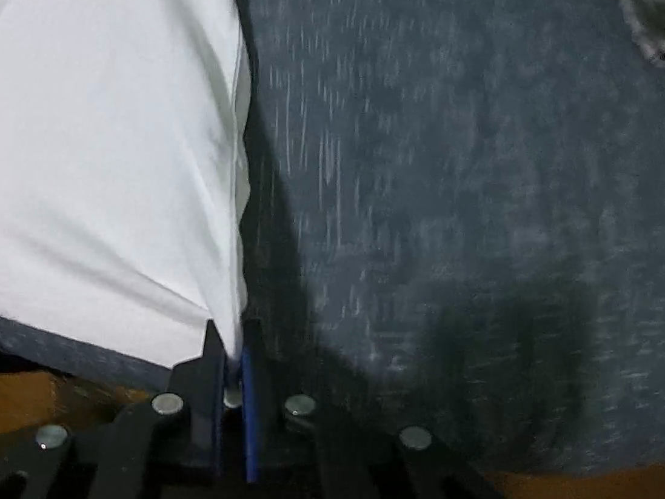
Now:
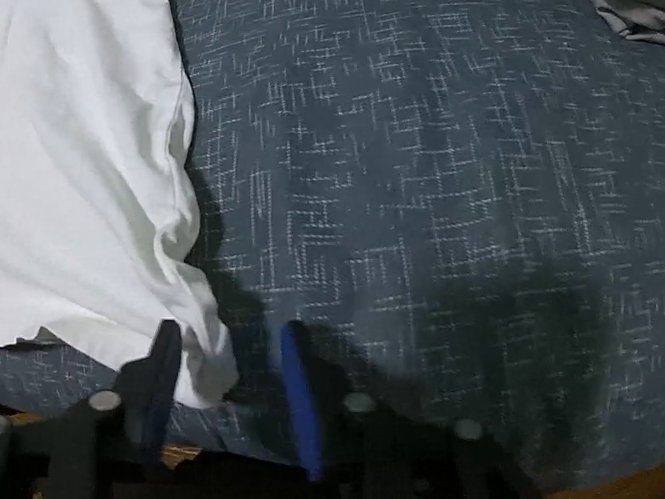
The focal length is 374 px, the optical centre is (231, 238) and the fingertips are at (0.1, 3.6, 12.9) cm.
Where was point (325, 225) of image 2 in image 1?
[389, 197]
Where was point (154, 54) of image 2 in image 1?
[215, 23]
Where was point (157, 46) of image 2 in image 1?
[217, 16]
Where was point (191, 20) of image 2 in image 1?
out of view
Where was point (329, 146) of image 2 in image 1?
[393, 125]
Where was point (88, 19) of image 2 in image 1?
out of view
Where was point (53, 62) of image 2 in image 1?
[101, 23]
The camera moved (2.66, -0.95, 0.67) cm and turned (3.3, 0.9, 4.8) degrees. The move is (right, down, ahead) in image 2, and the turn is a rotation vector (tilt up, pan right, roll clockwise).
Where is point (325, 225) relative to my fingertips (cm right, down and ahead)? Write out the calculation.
In image 1: (389, 197)
Lens distortion: too large to triangulate
Estimated depth ≈ 14.7 cm
Right of the camera = (x - centre x) * depth / focal length = (325 - 231) * 14.7 / 374 = 3.7 cm
Down from the camera = (y - centre y) * depth / focal length = (225 - 238) * 14.7 / 374 = -0.5 cm
From the fingertips = (right, down, depth) - fingertips = (3.7, -0.5, 14.7) - (0.1, 3.6, 12.9) = (3.6, -4.1, 1.8) cm
Would the fingertips close on that exact spot? no
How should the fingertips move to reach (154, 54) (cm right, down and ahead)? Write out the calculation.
In image 1: (215, 23)
Lens distortion: too large to triangulate
Estimated depth ≈ 20.9 cm
Right of the camera ≈ -4.8 cm
Down from the camera ≈ -11.4 cm
From the fingertips = (right, down, depth) - fingertips = (-4.8, -11.4, 20.9) - (0.1, 3.6, 12.9) = (-4.9, -15.0, 8.0) cm
Would the fingertips close on that exact spot? no
